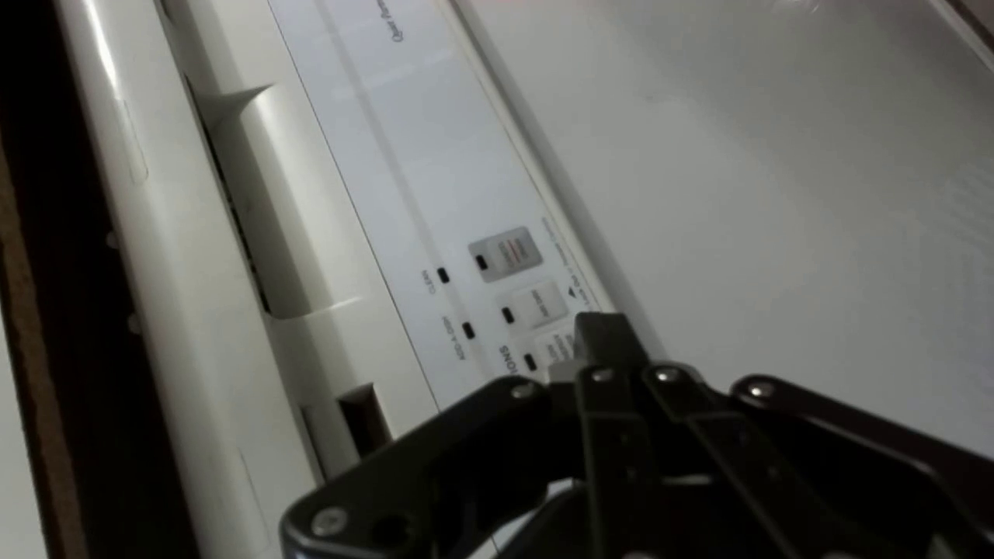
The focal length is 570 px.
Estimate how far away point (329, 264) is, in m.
0.20
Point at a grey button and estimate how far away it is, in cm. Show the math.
Position in the image: (505, 254)
Edges: (477, 264), (536, 243)
Span in pixels = √((536 − 477)² + (264 − 243)²) = 63 px
Physical span ≈ 2.4 cm
Distance = focal length × physical span / span in pixels = 570 × 2.4 / 63 = 21.7 cm
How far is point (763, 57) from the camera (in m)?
0.35
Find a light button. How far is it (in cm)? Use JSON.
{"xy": [553, 345], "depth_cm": 19.9}
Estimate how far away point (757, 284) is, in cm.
25.9
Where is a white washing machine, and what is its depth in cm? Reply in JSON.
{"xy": [746, 195], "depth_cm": 28.6}
